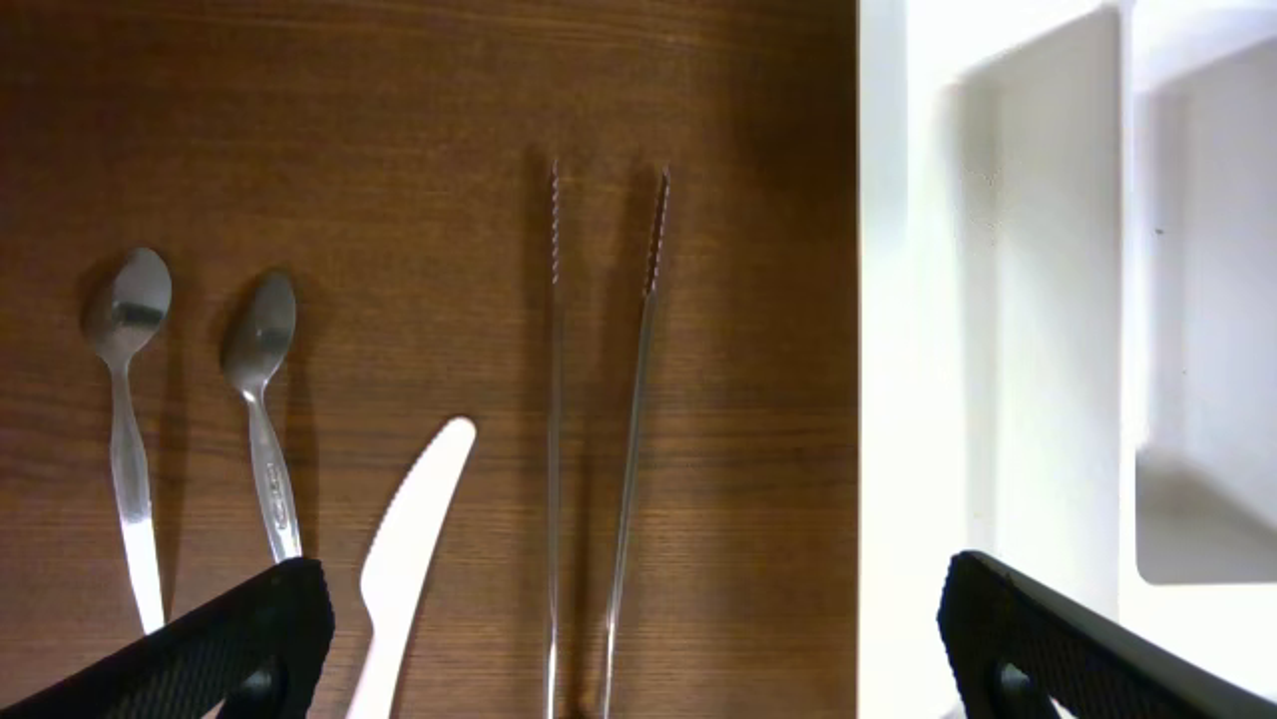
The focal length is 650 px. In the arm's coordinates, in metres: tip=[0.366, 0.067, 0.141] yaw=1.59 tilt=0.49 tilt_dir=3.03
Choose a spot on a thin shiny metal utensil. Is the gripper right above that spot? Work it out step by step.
Thin shiny metal utensil: pixel (126, 312)
Going straight down, the gripper lands at: (607, 462)
Offset right in the image ≈ -0.173 m
Offset up in the image ≈ 0.053 m
Image right, in the arm's axes = (cos(yaw), sin(yaw)) = (cos(1.59), sin(1.59)) = (-0.019, 1.000)
Image up, in the arm's axes = (-sin(yaw), cos(yaw)) = (-1.000, -0.019)
Move = offset right · image right + offset up · image up = -0.173 · (-0.019, 1.000) + 0.053 · (-1.000, -0.019) = (-0.050, -0.174) m
Goal = tip + move = (0.366, 0.067) + (-0.050, -0.174) = (0.316, -0.107) m
Length of the move = √((-0.050)² + (-0.174)²) = 0.181 m
Lined up (within 0.02 m)? 0.181 ≥ 0.02, so no
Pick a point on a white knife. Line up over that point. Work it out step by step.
White knife: pixel (392, 580)
Going straight down, the gripper lands at: (607, 462)
Offset right in the image ≈ -0.079 m
Offset up in the image ≈ -0.043 m
Image right, in the arm's axes = (cos(yaw), sin(yaw)) = (cos(1.59), sin(1.59)) = (-0.019, 1.000)
Image up, in the arm's axes = (-sin(yaw), cos(yaw)) = (-1.000, -0.019)
Move = offset right · image right + offset up · image up = -0.079 · (-0.019, 1.000) + (-0.043) · (-1.000, -0.019) = (0.045, -0.078) m
Goal = tip + move = (0.366, 0.067) + (0.045, -0.078) = (0.411, -0.011) m
Length of the move = √(0.045² + (-0.078)²) = 0.090 m
Lined up already (within 0.02 m)? 0.090 ≥ 0.02, so no
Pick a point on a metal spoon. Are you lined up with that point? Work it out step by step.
Metal spoon: pixel (260, 340)
Going straight down, the gripper lands at: (607, 462)
Offset right in the image ≈ -0.126 m
Offset up in the image ≈ 0.043 m
Image right, in the arm's axes = (cos(yaw), sin(yaw)) = (cos(1.59), sin(1.59)) = (-0.019, 1.000)
Image up, in the arm's axes = (-sin(yaw), cos(yaw)) = (-1.000, -0.019)
Move = offset right · image right + offset up · image up = -0.126 · (-0.019, 1.000) + 0.043 · (-1.000, -0.019) = (-0.041, -0.127) m
Goal = tip + move = (0.366, 0.067) + (-0.041, -0.127) = (0.325, -0.060) m
Length of the move = √((-0.041)² + (-0.127)²) = 0.133 m
Lined up (within 0.02 m)? 0.133 ≥ 0.02, so no
